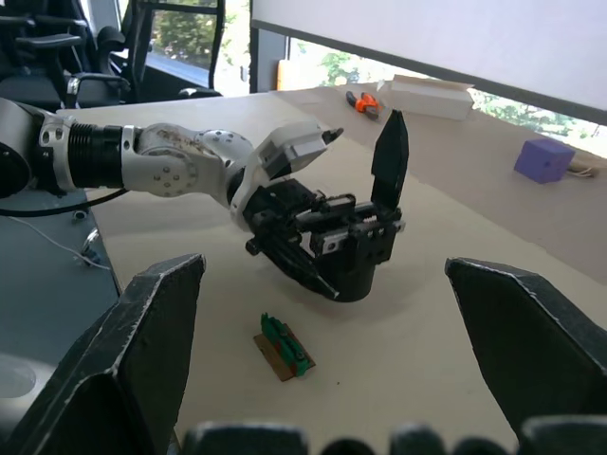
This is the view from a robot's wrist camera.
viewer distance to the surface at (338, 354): 25.7 centimetres
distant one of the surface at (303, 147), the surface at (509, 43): the surface at (509, 43)
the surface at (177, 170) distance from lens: 32.3 centimetres
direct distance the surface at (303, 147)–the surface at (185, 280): 18.7 centimetres
